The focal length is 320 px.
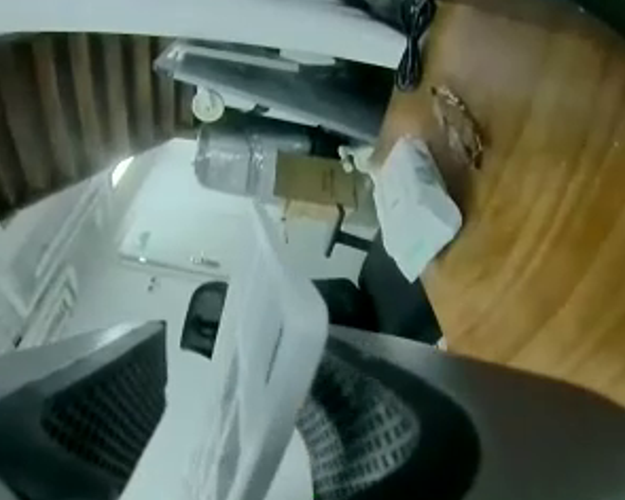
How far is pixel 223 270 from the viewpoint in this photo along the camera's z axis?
352.2 centimetres

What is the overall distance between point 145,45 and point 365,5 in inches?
69.31

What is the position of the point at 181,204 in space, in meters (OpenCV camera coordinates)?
(-1.723, -0.567, 3.987)

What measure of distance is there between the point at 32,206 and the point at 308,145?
2.130m

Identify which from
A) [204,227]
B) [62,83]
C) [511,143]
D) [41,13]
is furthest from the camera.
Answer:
[204,227]

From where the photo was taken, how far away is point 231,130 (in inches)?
83.68

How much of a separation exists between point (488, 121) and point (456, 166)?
76 mm

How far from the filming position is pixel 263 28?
974mm

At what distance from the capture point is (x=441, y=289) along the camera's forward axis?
0.446m

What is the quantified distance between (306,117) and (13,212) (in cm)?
220.4

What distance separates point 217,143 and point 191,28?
122.5cm

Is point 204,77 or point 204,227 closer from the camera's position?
point 204,77

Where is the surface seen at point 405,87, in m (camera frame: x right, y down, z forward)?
(0.174, -0.271, 0.522)

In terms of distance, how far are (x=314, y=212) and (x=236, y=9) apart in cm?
127.6

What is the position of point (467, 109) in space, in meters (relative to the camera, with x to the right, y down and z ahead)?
(0.211, -0.173, 0.396)

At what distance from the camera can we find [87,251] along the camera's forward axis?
313.6cm

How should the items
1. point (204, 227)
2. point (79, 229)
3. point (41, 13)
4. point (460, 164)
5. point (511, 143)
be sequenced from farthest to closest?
1. point (204, 227)
2. point (79, 229)
3. point (41, 13)
4. point (460, 164)
5. point (511, 143)

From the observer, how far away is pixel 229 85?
0.986m

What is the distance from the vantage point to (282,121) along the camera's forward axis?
2174 mm

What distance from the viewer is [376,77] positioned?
154.9 centimetres

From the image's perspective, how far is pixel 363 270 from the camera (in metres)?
1.391

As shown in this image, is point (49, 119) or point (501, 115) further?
point (49, 119)

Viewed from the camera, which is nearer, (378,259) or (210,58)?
(210,58)
